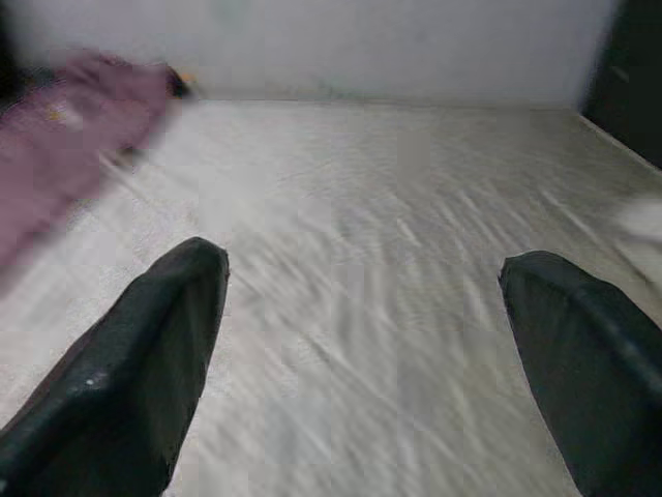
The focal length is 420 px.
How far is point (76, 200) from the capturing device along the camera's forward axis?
0.828m

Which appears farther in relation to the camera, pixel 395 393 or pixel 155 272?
pixel 395 393

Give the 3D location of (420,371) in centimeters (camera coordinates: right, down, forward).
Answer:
(11.2, 16.2, 53.2)

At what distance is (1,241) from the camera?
0.685 meters

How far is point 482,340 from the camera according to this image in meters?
0.578

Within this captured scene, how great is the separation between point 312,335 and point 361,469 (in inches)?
7.36

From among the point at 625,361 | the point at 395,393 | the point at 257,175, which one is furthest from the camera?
the point at 257,175

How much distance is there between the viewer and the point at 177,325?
7.1 centimetres

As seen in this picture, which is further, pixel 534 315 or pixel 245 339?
pixel 245 339

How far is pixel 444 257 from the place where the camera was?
728 mm

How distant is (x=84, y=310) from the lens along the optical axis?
1.972 feet

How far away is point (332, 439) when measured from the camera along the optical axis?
45.5 cm

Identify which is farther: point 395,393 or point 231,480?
point 395,393

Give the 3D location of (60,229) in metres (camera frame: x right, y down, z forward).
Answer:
(-0.496, -0.026, 0.762)

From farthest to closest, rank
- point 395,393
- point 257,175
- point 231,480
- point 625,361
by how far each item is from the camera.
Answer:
1. point 257,175
2. point 395,393
3. point 231,480
4. point 625,361

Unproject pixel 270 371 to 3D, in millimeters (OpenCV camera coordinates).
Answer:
(-78, 159, 525)

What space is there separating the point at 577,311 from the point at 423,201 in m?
0.823

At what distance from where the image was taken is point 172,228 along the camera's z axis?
769 mm

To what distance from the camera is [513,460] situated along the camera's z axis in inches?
17.49

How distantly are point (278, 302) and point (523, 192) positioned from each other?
2.040 ft

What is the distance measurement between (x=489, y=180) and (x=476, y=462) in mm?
675

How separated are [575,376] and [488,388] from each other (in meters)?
0.490

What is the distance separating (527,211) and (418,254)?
0.961 ft
